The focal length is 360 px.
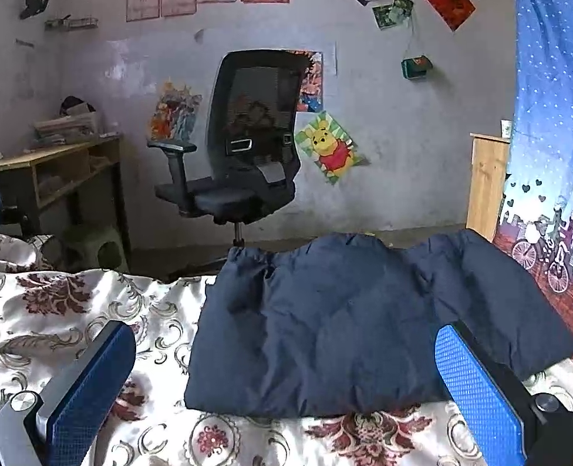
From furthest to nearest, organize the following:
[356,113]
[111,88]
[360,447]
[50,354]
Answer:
1. [356,113]
2. [111,88]
3. [50,354]
4. [360,447]

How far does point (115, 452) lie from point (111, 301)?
0.35 metres

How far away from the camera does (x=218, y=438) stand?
1.134ft

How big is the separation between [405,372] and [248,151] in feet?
3.15

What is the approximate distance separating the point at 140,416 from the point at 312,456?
21.4 cm

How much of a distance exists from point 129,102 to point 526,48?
1874mm

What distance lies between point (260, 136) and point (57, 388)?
120.2 cm

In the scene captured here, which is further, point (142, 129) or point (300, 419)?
point (142, 129)

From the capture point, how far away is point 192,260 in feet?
6.24

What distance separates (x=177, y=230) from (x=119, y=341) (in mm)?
2028

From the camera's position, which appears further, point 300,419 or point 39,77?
point 39,77

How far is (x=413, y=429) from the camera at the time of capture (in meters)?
0.38

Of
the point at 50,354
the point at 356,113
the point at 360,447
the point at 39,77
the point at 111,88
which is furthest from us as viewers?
the point at 356,113

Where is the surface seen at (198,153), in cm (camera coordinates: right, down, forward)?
(-48.4, -43.5, 189.6)

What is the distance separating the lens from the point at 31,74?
127.9 centimetres

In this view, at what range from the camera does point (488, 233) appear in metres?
1.41

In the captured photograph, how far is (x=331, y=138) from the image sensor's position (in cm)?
203.2

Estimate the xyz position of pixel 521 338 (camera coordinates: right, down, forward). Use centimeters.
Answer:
(30.2, 13.8, 37.8)

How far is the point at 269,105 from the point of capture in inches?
47.19

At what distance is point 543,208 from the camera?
92.3 centimetres

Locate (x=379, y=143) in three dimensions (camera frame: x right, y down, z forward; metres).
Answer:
(0.567, -0.542, 2.088)

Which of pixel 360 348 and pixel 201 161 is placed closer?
pixel 360 348

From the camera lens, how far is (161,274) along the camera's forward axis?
1.73m
